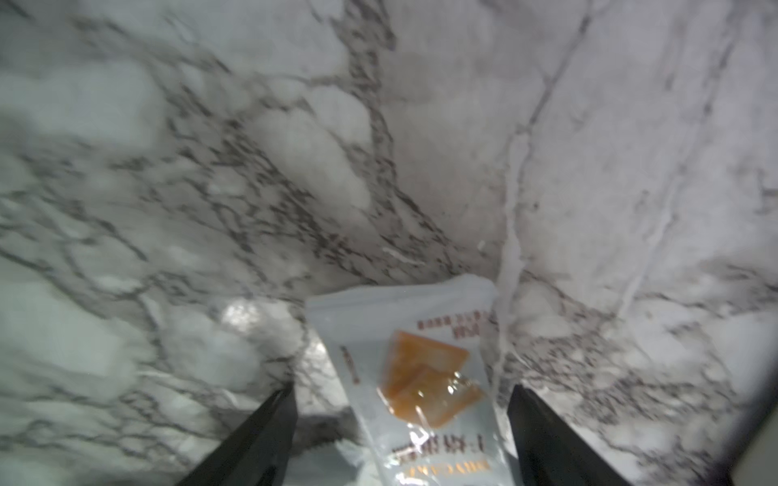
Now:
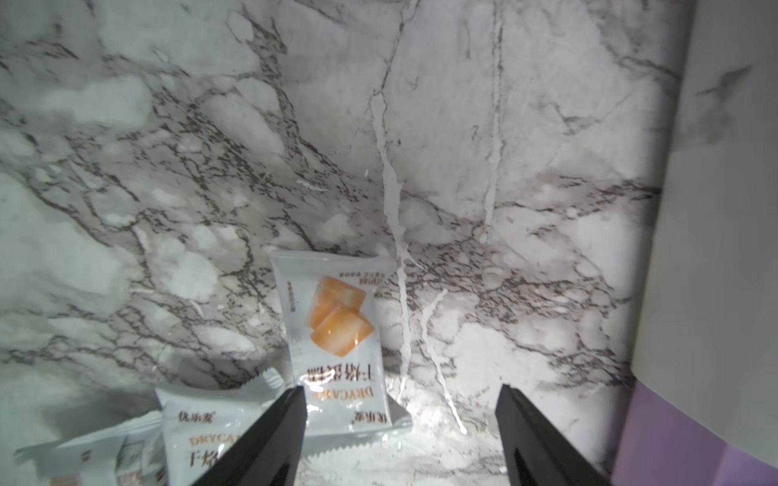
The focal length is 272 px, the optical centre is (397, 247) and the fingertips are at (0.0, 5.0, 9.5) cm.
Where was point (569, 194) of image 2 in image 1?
[730, 288]
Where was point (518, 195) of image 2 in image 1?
[668, 286]
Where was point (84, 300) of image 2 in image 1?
[73, 382]
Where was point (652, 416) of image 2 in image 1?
out of view
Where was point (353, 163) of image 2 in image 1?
[466, 230]
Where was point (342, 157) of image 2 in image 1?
[451, 221]
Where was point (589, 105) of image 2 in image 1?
out of view
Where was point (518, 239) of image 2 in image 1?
[650, 336]
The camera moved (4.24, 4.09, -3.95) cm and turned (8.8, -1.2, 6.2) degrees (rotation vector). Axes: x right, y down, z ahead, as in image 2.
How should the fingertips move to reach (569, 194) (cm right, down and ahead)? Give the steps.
In image 1: (730, 288)
Lens distortion: small
With the camera's turn undone = (730, 288) rotated by (-8.8, 1.2, -6.2) degrees = (759, 295)
Shift in x = 759 - 569 = 190 px
Pixels from centre = 759 - 397 = 362 px
Depth = (focal length * move right - pixels from centre * move ahead) / shift = (272 * 4.24 - 362 * (-3.95)) / 190 = (1153.28 - (-1429.9)) / 190 = 2583.18 / 190 = 13.6 cm
Right of the camera = (x - centre x) * depth / focal length = (569 - 397) * 13.6 / 272 = 8.6 cm
Down from the camera = (y - centre y) * depth / focal length = (194 - 247) * 13.6 / 272 = -2.6 cm
From the fingertips = (right, down, depth) - fingertips = (8.6, -2.6, 13.6) - (0.0, 5.0, 9.5) = (8.6, -7.6, 4.1) cm
Between the fingers? no
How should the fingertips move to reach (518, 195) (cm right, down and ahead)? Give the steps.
In image 1: (668, 286)
Lens distortion: small
With the camera's turn undone = (668, 286) rotated by (-8.8, 1.2, -6.2) degrees = (692, 299)
Shift in x = 692 - 518 = 174 px
Pixels from centre = 692 - 397 = 295 px
Depth = (focal length * move right - pixels from centre * move ahead) / shift = (272 * 4.24 - 295 * (-3.95)) / 174 = (1153.28 - (-1165.25)) / 174 = 2318.53 / 174 = 13.3 cm
Right of the camera = (x - centre x) * depth / focal length = (518 - 397) * 13.3 / 272 = 5.9 cm
Down from the camera = (y - centre y) * depth / focal length = (195 - 247) * 13.3 / 272 = -2.5 cm
From the fingertips = (right, down, depth) - fingertips = (5.9, -2.5, 13.3) - (0.0, 5.0, 9.5) = (5.9, -7.5, 3.8) cm
Between the fingers? no
